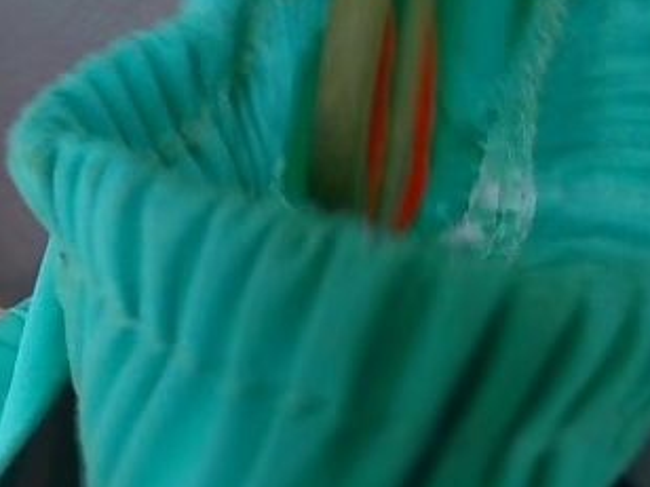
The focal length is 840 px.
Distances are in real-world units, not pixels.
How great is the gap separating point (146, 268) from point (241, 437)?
0.014 metres

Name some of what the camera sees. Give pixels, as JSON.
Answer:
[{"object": "thin olive wire hanger", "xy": [355, 3]}]

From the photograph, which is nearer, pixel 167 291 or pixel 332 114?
pixel 167 291

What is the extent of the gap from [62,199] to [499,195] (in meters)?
0.062

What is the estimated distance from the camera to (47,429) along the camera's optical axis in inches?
2.61

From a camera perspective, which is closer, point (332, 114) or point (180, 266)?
point (180, 266)

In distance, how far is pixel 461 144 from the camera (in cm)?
11.4

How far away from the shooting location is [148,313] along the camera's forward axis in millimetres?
59

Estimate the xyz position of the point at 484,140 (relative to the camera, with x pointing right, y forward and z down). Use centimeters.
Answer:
(2.0, 11.4, -1.3)

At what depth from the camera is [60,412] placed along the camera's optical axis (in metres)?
0.067

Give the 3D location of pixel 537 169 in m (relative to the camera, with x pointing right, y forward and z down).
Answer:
(0.026, 0.109, -0.009)

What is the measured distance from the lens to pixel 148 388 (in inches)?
2.30

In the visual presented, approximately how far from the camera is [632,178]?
103 mm

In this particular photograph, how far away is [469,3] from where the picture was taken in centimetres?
12.1

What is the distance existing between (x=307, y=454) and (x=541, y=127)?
6.8 cm

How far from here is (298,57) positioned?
0.097 m
